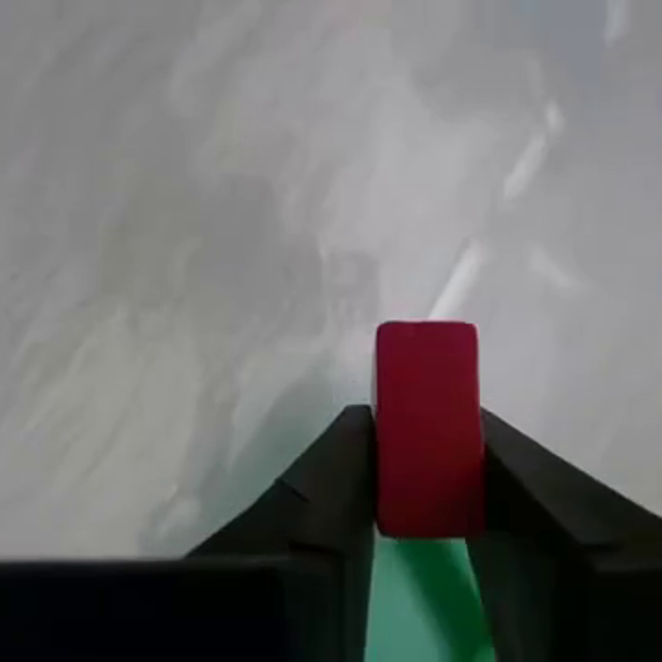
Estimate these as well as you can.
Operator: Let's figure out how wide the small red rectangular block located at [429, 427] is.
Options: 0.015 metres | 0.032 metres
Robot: 0.015 metres
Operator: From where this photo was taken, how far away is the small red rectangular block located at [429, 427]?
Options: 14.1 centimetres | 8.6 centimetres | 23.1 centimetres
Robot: 8.6 centimetres
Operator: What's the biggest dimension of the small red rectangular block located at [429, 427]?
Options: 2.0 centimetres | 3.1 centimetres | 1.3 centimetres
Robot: 3.1 centimetres
